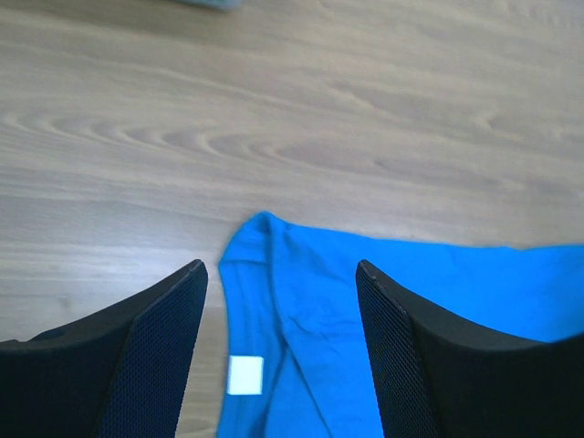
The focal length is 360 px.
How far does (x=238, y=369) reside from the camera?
0.843ft

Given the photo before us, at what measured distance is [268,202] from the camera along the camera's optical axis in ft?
0.969

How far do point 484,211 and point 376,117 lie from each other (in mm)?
146

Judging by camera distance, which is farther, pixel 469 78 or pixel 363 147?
pixel 469 78

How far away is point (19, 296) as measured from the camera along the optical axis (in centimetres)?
23.1

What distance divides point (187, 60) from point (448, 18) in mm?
305

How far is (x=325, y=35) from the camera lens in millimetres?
351

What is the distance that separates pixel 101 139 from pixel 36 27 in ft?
0.332

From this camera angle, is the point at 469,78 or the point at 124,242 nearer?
the point at 124,242

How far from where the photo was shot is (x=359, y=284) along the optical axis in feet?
0.473

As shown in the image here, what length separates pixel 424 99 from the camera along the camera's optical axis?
0.370m

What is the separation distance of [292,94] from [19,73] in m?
0.211

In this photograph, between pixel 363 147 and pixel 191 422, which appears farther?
pixel 363 147

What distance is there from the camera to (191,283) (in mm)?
126

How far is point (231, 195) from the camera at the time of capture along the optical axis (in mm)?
287

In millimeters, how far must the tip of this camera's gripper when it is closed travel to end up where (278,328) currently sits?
138

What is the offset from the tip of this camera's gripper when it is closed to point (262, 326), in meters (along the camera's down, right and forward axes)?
(0.059, -0.018, 0.121)

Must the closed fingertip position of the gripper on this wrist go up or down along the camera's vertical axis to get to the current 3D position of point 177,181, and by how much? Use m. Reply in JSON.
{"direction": "up", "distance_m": 0.052}

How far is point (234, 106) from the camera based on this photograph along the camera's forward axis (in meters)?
0.305

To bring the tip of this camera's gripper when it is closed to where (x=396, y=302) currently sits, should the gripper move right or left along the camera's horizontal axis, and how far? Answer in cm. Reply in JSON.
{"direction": "right", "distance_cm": 3.4}

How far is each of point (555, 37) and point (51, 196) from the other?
594 millimetres

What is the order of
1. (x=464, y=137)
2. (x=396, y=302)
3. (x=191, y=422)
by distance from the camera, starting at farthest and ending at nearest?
(x=464, y=137)
(x=191, y=422)
(x=396, y=302)

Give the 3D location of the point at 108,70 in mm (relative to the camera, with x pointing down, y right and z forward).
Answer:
(-121, -148, 280)

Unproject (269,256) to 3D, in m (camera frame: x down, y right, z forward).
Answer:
(0.026, -0.019, 0.281)

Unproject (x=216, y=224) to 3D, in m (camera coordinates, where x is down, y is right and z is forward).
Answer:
(0.001, -0.061, 0.279)

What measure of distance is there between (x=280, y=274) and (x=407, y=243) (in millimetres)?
119

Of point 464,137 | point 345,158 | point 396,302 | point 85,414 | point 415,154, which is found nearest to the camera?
point 85,414
